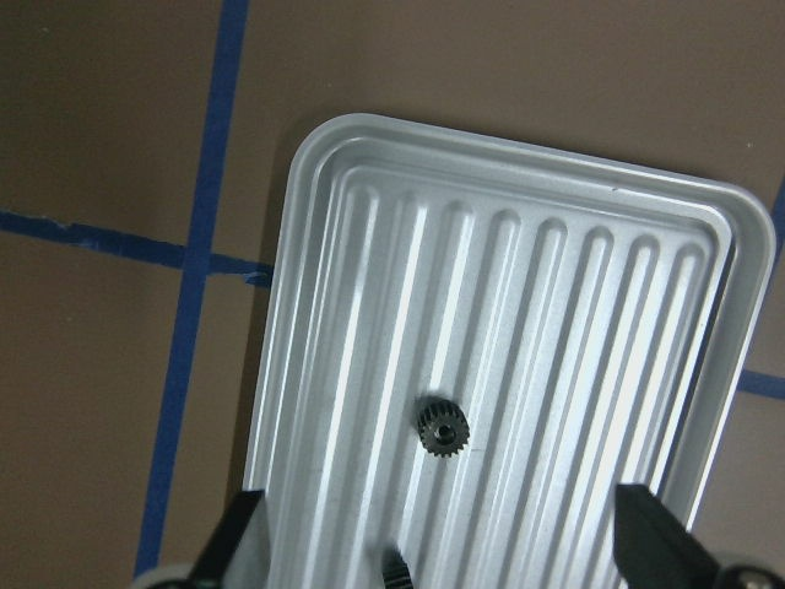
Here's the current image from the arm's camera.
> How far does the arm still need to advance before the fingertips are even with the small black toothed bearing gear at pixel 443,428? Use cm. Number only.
8.6
